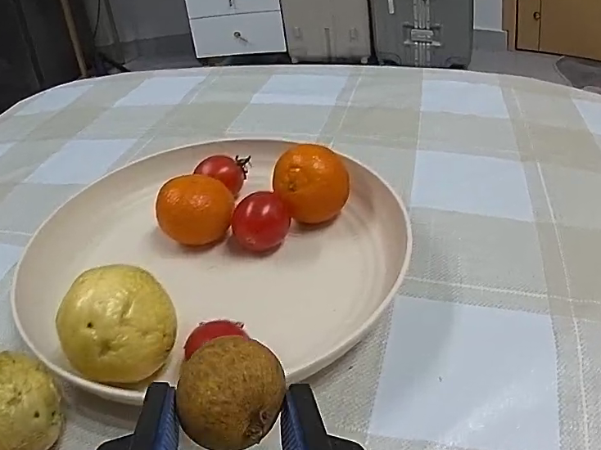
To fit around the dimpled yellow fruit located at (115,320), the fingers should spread 4.6 cm.
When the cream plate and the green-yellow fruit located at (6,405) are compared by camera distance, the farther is the cream plate.
